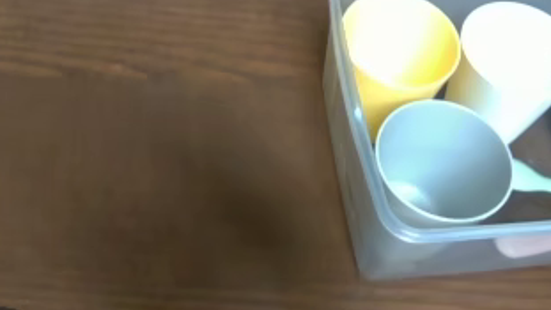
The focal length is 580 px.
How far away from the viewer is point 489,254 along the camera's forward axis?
1.048 feet

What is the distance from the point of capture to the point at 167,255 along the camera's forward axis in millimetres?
355

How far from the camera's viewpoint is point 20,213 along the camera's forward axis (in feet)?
1.18

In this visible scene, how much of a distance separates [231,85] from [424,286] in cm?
19.4

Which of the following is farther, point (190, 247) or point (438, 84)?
point (190, 247)

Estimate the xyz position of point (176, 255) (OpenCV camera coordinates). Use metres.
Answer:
(-0.060, 0.061, 0.356)

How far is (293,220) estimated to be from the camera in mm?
375

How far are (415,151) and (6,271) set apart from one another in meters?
0.25

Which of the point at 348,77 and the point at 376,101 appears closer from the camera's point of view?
the point at 348,77

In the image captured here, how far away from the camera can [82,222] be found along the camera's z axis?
0.36m

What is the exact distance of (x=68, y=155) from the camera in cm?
38.4

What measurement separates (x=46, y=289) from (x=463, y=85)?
0.28 metres

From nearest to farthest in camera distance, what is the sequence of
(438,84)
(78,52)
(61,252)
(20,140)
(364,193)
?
(364,193), (438,84), (61,252), (20,140), (78,52)

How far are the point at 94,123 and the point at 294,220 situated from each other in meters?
0.15

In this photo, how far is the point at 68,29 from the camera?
0.44 meters

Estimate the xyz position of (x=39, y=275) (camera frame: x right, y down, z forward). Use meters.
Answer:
(-0.138, 0.070, 0.342)

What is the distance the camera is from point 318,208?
0.38 m

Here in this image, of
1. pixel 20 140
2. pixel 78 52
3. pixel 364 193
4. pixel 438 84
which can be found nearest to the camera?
pixel 364 193

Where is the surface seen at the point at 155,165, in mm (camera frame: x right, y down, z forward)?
(-80, 7, 386)

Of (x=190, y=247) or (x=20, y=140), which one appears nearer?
(x=190, y=247)

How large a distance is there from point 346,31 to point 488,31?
0.10 metres

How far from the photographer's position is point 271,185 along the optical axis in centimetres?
38.7

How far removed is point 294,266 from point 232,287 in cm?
4.0
